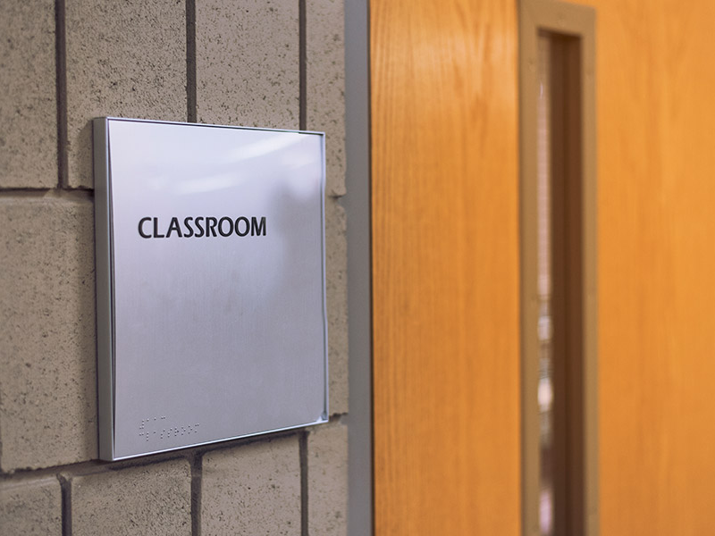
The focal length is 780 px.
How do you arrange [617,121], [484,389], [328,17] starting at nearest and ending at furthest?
1. [328,17]
2. [484,389]
3. [617,121]

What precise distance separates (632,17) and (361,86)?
31.1 inches

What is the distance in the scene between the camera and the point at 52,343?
2.67 ft

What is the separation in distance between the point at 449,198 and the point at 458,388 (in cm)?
32

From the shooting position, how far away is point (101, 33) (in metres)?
0.85

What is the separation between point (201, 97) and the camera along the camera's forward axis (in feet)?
3.04

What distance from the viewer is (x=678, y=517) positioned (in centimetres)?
176

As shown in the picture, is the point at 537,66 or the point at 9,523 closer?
the point at 9,523

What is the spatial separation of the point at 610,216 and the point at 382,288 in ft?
2.14

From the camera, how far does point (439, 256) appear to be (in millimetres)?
1274

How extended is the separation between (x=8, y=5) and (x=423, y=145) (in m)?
0.66

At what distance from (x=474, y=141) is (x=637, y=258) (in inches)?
21.4

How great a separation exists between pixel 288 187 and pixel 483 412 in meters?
0.60

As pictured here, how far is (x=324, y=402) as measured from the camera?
1.04 metres

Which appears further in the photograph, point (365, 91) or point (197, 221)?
point (365, 91)

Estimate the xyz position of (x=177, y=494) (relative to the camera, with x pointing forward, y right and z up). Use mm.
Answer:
(913, -212, -267)

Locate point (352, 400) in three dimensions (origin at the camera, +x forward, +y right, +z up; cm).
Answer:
(112, -1, -19)

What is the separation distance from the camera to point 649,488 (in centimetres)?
169

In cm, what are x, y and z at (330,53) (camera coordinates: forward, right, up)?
(107, -4, 29)

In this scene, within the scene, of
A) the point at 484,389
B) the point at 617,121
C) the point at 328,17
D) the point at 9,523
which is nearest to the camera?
the point at 9,523

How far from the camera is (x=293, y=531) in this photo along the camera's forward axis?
1030 mm

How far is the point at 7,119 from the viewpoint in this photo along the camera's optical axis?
0.78 m
